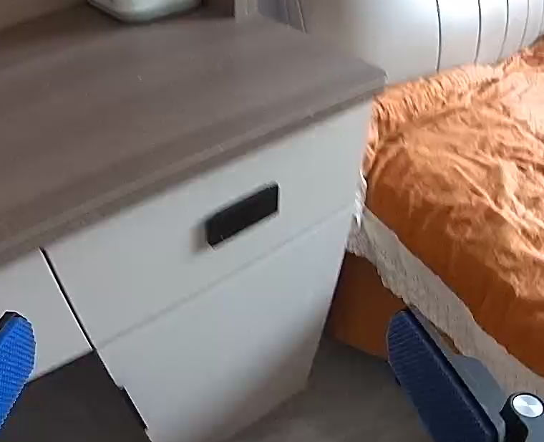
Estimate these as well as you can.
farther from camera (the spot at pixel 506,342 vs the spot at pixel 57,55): spot at pixel 506,342
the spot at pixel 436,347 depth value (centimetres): 9.2
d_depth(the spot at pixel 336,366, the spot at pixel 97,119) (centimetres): 69.5
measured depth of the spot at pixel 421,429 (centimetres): 88.4
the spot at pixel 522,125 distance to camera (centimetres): 81.7
